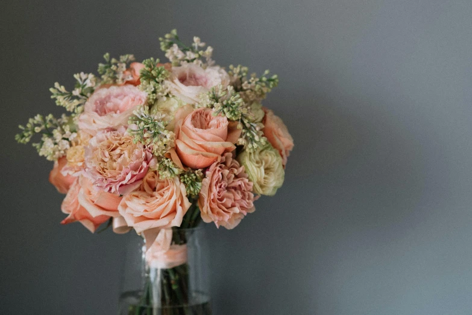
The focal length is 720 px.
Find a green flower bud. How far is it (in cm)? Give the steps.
Pixel: (263, 169)
Edges: (254, 151), (275, 194)
Size in pixels = sqrt((275 - 254)**2 + (194 - 151)**2) = 48 px
Physical size ~ 5.0 cm
Depth = focal length * physical size / size in pixels = 720 * 5.0 / 48 = 75.0 cm
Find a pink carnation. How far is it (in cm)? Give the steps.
Pixel: (226, 194)
Edges: (223, 225), (229, 153)
Size in pixels = sqrt((229 - 223)**2 + (225 - 153)**2) = 72 px
Physical size ~ 7.5 cm
Depth = focal length * physical size / size in pixels = 720 * 7.5 / 72 = 75.0 cm
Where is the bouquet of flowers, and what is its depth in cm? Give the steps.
Pixel: (163, 148)
Edges: (18, 141), (291, 139)
Size in pixels = sqrt((291 - 18)**2 + (141 - 139)**2) = 273 px
Physical size ~ 28.6 cm
Depth = focal length * physical size / size in pixels = 720 * 28.6 / 273 = 75.4 cm
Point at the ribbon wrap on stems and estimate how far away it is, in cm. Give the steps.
Pixel: (163, 249)
Edges: (144, 231), (179, 265)
Size in pixels = sqrt((179 - 144)**2 + (265 - 231)**2) = 49 px
Physical size ~ 5.4 cm
Depth = focal length * physical size / size in pixels = 720 * 5.4 / 49 = 79.3 cm
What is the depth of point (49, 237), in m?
0.947
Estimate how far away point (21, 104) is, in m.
0.939
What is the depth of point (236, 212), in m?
0.746
